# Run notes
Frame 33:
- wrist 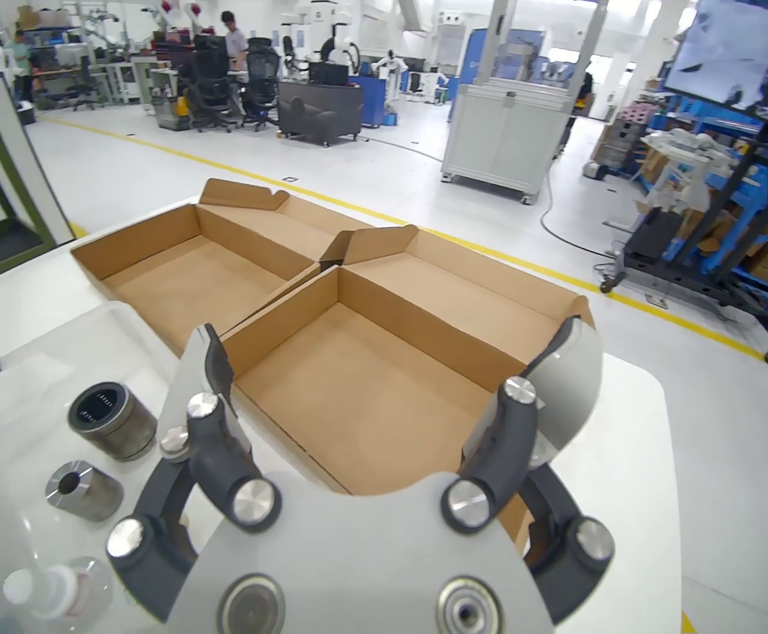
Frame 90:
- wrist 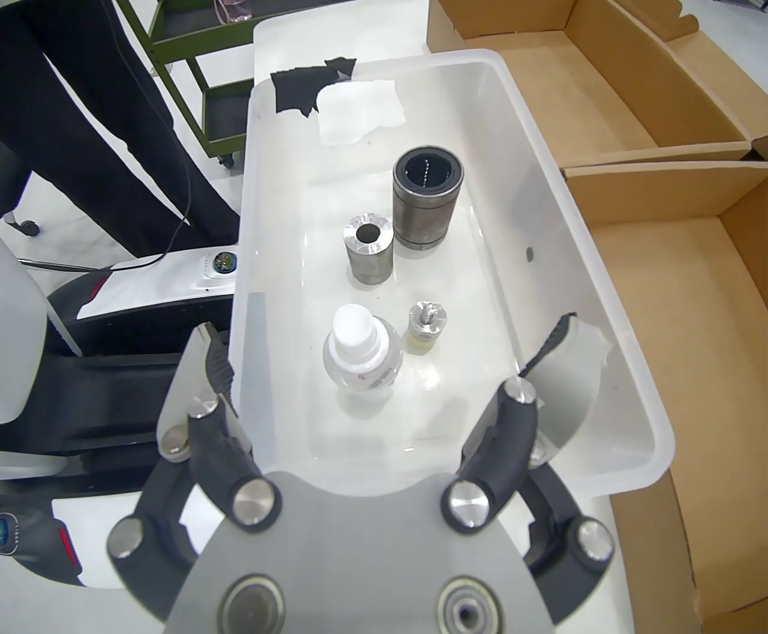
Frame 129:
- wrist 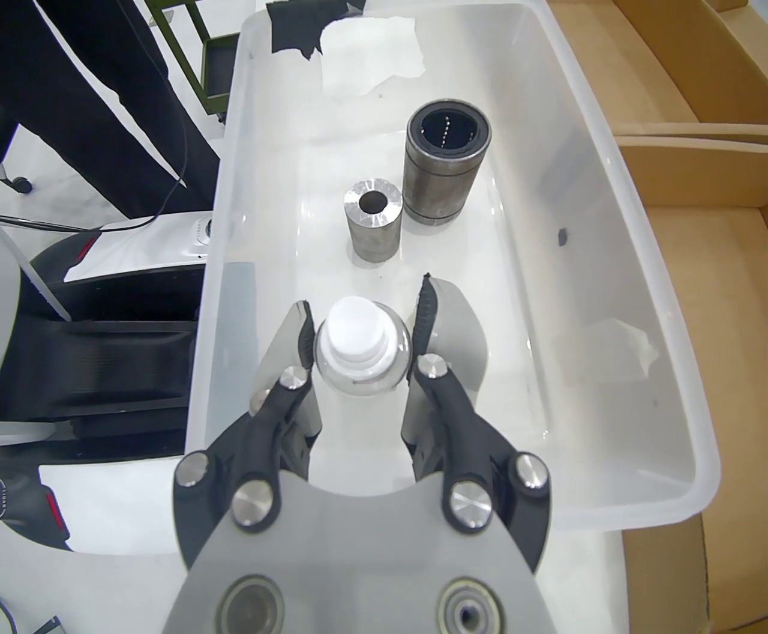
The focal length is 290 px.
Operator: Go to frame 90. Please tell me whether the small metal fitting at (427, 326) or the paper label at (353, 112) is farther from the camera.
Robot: paper label
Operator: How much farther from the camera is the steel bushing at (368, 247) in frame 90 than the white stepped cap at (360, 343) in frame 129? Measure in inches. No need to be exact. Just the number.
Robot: 5
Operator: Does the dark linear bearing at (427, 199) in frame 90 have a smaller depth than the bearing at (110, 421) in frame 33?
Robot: Yep.
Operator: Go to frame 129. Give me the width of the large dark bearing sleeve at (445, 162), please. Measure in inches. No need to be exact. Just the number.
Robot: 2
